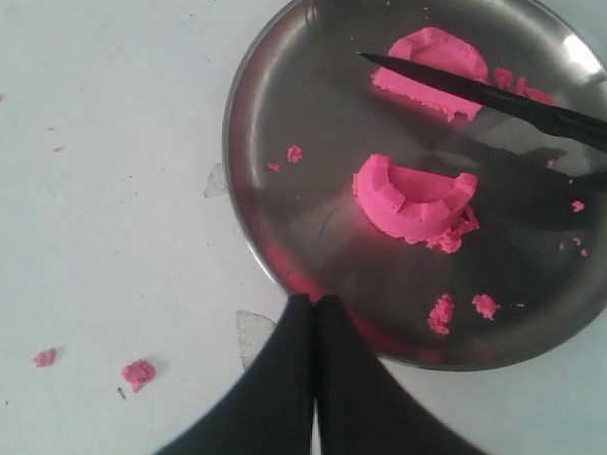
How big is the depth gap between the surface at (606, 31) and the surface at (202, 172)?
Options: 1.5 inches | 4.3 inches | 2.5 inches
2.5 inches
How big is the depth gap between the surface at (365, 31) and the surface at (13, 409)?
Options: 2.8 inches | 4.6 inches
2.8 inches
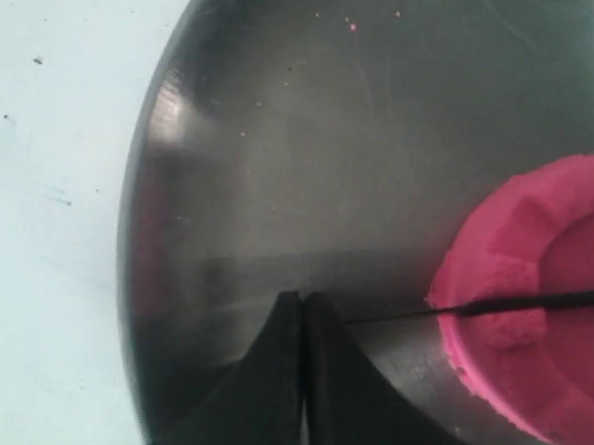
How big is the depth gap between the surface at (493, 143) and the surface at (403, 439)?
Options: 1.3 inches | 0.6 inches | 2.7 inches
2.7 inches
